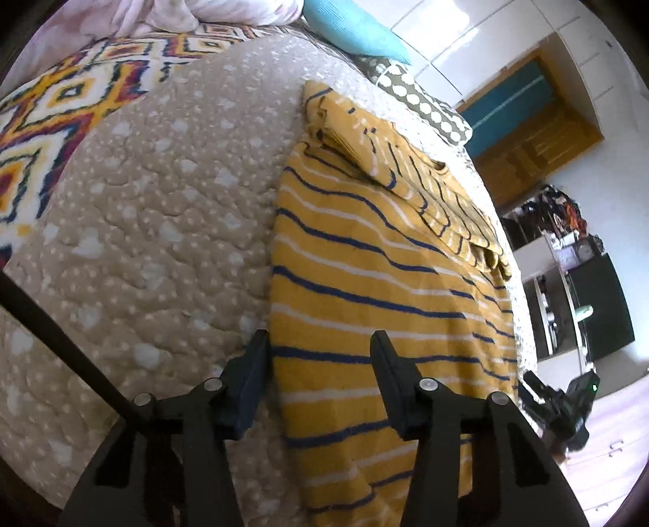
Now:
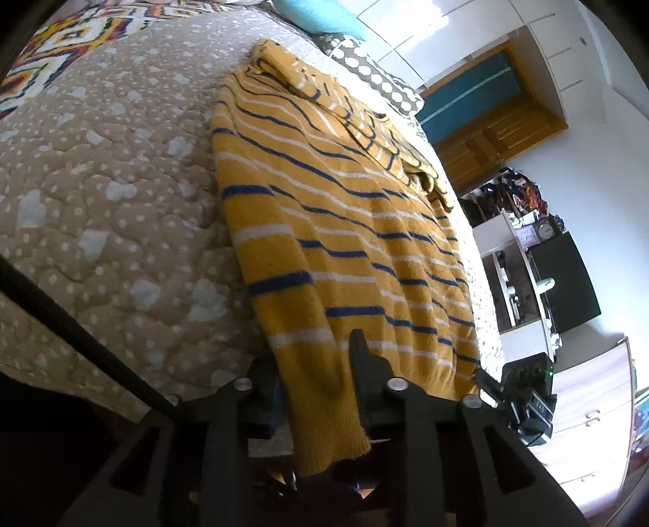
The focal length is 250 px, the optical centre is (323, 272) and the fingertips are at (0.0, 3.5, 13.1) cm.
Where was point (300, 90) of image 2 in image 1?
[374, 177]
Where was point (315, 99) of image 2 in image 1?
[391, 188]
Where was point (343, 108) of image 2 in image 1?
[419, 194]
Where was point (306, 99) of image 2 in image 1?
[380, 189]
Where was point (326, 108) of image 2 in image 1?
[402, 197]
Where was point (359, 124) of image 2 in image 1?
[435, 213]
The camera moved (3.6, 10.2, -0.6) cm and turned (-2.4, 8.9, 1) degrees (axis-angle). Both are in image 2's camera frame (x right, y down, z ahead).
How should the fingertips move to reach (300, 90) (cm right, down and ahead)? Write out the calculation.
Match in image 1: (374, 177)
Lens distortion: too large to triangulate
Depth ≈ 21.4 cm
Right of the camera ≈ -2.4 cm
Down from the camera ≈ -19.4 cm
From the fingertips = (right, down, depth) - fingertips = (-2.4, -19.4, 21.4) - (0.0, 3.5, 13.1) = (-2.4, -22.9, 8.3) cm
Is that point where the fingertips would close? no
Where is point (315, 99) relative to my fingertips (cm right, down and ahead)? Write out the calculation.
Match in image 1: (391, 188)
Lens distortion: too large to triangulate
Depth ≈ 22.6 cm
Right of the camera ≈ -0.8 cm
Down from the camera ≈ -19.0 cm
From the fingertips = (right, down, depth) - fingertips = (-0.8, -19.0, 22.6) - (0.0, 3.5, 13.1) = (-0.8, -22.5, 9.5) cm
Is that point where the fingertips would close? no
